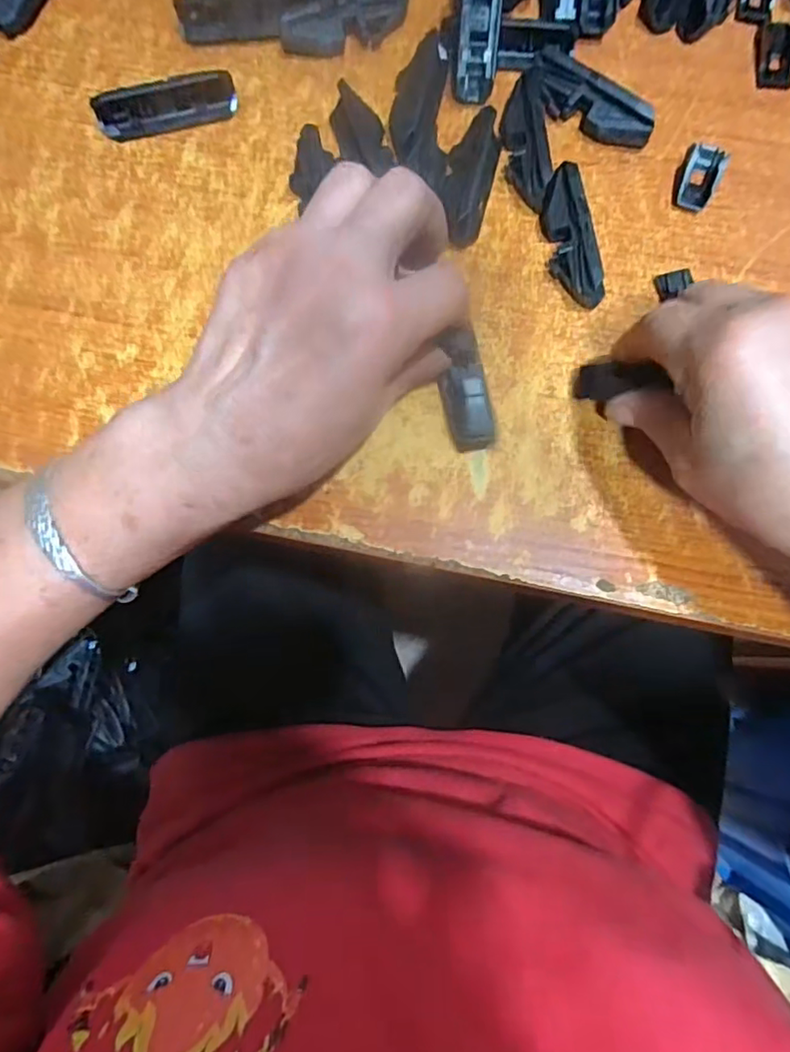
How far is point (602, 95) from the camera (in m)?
0.307
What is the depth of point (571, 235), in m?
0.289
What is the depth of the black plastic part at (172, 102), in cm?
31.8
